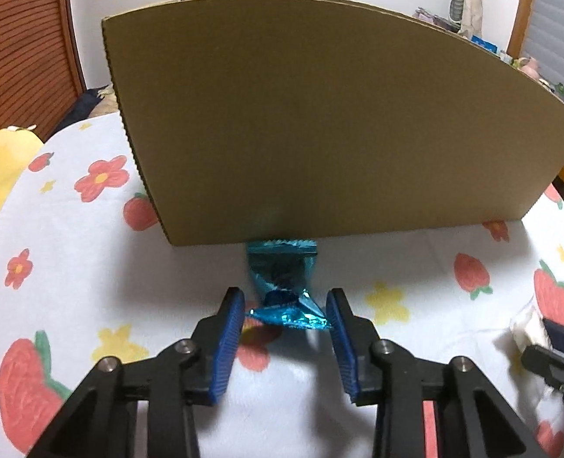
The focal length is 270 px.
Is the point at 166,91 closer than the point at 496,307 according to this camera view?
Yes

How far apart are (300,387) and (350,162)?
3.95 inches

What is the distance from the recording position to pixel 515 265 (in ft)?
0.489

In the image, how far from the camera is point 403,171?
0.381 feet

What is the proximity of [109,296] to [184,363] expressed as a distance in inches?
3.30

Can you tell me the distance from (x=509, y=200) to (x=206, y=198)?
0.214m

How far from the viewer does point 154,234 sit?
0.148 m

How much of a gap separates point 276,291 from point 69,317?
0.119 meters

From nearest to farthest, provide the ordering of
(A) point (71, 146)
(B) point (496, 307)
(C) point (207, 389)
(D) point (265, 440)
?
(C) point (207, 389)
(D) point (265, 440)
(B) point (496, 307)
(A) point (71, 146)

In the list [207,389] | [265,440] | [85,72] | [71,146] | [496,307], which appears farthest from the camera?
[85,72]

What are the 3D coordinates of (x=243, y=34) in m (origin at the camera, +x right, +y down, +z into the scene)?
(-0.011, -0.056, 0.062)

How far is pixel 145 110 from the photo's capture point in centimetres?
7.7

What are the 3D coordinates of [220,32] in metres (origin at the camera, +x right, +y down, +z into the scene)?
(-0.018, -0.056, 0.060)

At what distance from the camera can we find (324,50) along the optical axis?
2.68 inches

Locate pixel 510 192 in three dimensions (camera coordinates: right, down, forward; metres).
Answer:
(0.168, -0.027, 0.142)

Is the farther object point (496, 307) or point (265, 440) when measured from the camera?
point (496, 307)

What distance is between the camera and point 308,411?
0.095m

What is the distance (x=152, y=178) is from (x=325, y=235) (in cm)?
9.8

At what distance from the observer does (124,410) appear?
52 millimetres

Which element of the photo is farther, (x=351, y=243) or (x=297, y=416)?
(x=351, y=243)

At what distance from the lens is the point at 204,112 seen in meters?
0.082

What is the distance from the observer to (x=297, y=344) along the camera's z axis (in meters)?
0.115

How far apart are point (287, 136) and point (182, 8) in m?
0.059
